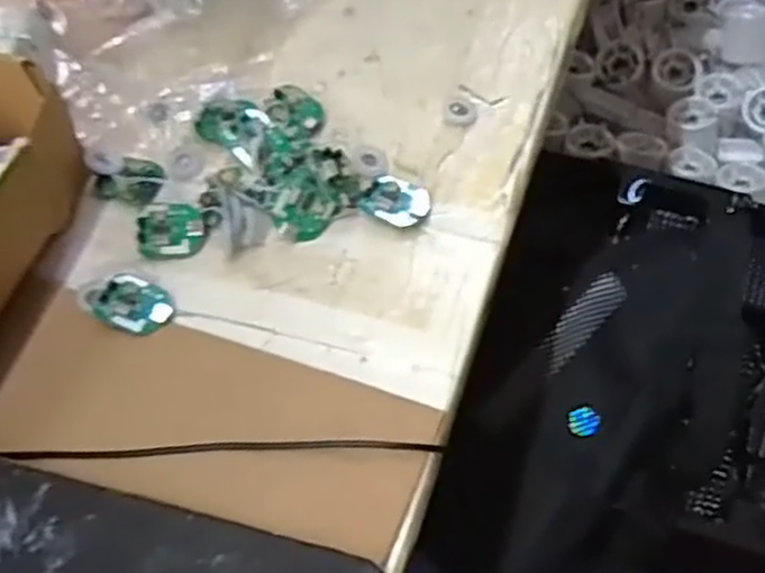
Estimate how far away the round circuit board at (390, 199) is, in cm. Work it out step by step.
Opposite edges: (363, 190), (429, 217)
True span ≈ 3.8 cm
Span in pixels = sqrt((429 - 363)^2 + (217 - 190)^2) = 71 px
Focal length ≈ 810 px
Depth = focal length * true span / span in pixels = 810 * 3.8 / 71 = 43.4 cm
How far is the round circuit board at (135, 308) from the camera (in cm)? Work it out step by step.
Opposite edges: (87, 289), (174, 319)
True span ≈ 4.7 cm
Span in pixels = sqrt((174 - 87)^2 + (319 - 289)^2) = 92 px
Depth = focal length * true span / span in pixels = 810 * 4.7 / 92 = 41.4 cm
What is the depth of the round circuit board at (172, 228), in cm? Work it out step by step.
Opposite edges: (136, 231), (208, 231)
True span ≈ 3.8 cm
Span in pixels = 208 - 136 = 72 px
Depth = focal length * true span / span in pixels = 810 * 3.8 / 72 = 42.8 cm
